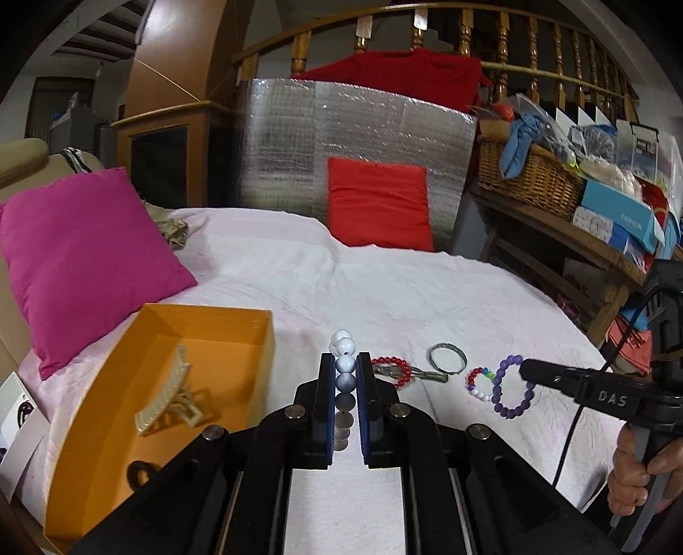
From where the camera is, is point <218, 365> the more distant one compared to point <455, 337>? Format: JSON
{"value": false}
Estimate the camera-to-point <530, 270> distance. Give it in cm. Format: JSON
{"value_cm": 96.1}
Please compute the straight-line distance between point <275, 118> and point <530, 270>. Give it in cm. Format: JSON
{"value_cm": 127.2}
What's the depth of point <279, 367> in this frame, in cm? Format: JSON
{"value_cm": 32.4}
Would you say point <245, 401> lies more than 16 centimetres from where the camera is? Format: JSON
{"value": true}
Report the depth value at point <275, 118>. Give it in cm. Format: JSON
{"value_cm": 84.3}
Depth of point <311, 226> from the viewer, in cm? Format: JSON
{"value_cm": 70.5}
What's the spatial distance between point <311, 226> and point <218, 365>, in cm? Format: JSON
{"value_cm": 49.4}
